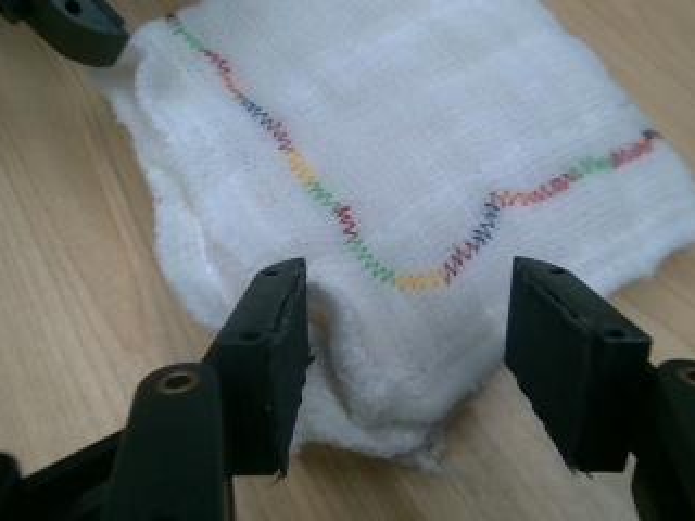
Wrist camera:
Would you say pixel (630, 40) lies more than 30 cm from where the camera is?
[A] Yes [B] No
B
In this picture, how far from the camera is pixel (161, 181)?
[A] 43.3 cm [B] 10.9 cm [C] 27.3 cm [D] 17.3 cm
B
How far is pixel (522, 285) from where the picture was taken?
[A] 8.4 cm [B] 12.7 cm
A
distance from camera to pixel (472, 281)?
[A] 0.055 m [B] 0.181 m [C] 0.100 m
C
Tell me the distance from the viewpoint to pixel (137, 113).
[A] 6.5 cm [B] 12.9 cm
B
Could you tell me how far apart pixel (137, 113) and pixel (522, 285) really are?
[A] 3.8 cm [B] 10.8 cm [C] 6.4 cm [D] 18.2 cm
B
